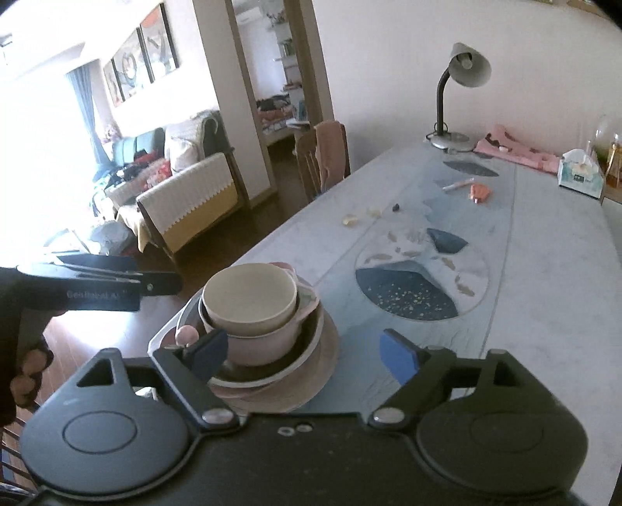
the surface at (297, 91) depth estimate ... 3.04 meters
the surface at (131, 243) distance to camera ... 2.12 meters
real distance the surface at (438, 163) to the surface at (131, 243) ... 2.30 meters
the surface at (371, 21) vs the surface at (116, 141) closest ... the surface at (371, 21)
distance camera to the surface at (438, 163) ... 0.84 meters
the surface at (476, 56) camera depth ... 0.61 meters
